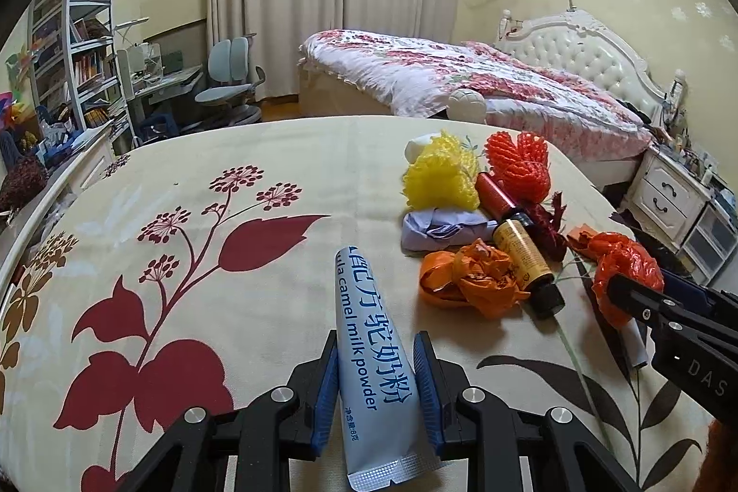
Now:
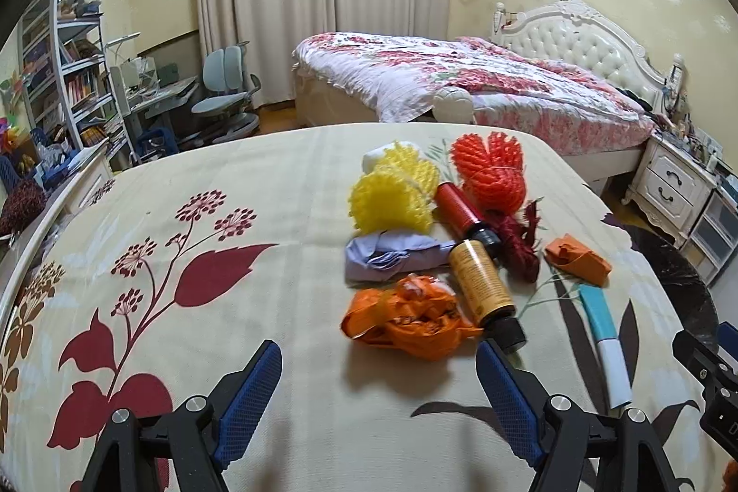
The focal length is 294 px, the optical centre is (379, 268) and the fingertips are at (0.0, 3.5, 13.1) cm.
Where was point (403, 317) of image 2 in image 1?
[476, 274]
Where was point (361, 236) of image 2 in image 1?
[416, 211]
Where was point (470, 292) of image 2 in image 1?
[516, 262]
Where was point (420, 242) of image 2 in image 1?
[471, 218]
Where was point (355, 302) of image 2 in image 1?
[427, 262]
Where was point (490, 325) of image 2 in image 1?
[534, 290]
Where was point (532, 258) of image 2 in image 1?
[561, 239]
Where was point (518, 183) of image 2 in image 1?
[545, 176]
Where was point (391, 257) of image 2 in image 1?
[449, 229]
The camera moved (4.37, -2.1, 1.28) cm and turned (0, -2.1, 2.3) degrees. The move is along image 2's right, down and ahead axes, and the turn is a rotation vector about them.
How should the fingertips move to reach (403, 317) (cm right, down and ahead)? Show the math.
Match in image 1: (476, 274)
Lens distortion: small
Without the rotation = (476, 274) rotated by (0, 2.1, -2.3) degrees = (488, 270)
Disparity in x = 488 - 403 = 85 px
Pixels from centre = 488 - 379 = 109 px
Depth = (focal length * move right - pixels from centre * move ahead) / disparity = (294 * 4.37 - 109 * 1.28) / 85 = (1284.78 - 139.52) / 85 = 1145.26 / 85 = 13.5 cm
Right of the camera = (x - centre x) * depth / focal length = (403 - 379) * 13.5 / 294 = 1.1 cm
Down from the camera = (y - centre y) * depth / focal length = (317 - 268) * 13.5 / 294 = 2.2 cm
Offset = (right, down, depth) - fingertips = (1.1, 2.2, 13.5) - (0.0, 3.5, 13.1) = (1.1, -1.3, 0.4) cm
Between the fingers? maybe
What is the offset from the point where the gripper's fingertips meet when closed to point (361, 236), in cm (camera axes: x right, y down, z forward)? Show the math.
Match in image 1: (416, 211)
Lens distortion: small
Without the rotation = (416, 211) rotated by (0, 2.1, -2.3) degrees = (425, 209)
Disparity in x = 425 - 361 = 64 px
Pixels from centre = 425 - 379 = 46 px
Depth = (focal length * move right - pixels from centre * move ahead) / disparity = (294 * 4.37 - 46 * 1.28) / 64 = (1284.78 - 58.88) / 64 = 1225.9 / 64 = 19.2 cm
Right of the camera = (x - centre x) * depth / focal length = (361 - 379) * 19.2 / 294 = -1.2 cm
Down from the camera = (y - centre y) * depth / focal length = (236 - 268) * 19.2 / 294 = -2.1 cm
Offset = (right, down, depth) - fingertips = (-1.2, -2.1, 19.2) - (0.0, 3.5, 13.1) = (-1.2, -5.6, 6.1) cm
Between the fingers? no
